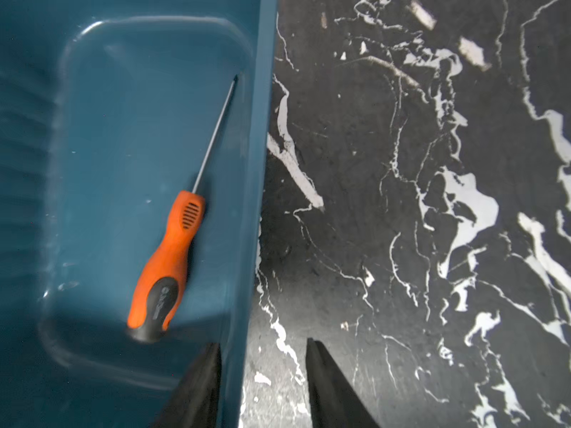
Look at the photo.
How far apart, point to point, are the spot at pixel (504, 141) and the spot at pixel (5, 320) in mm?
The distance is about 315 mm.
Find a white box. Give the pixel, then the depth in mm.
I don't see a white box.
